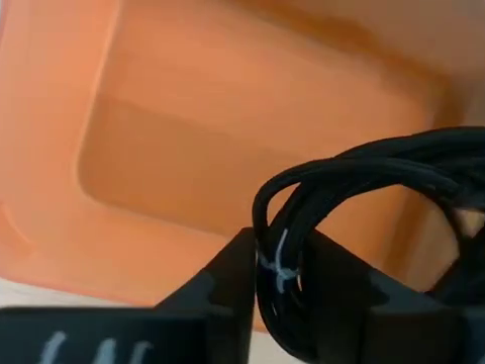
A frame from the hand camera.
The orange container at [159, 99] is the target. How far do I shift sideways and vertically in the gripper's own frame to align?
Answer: left by 4.7 cm, up by 4.0 cm
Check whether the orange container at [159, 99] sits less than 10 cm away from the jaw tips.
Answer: yes
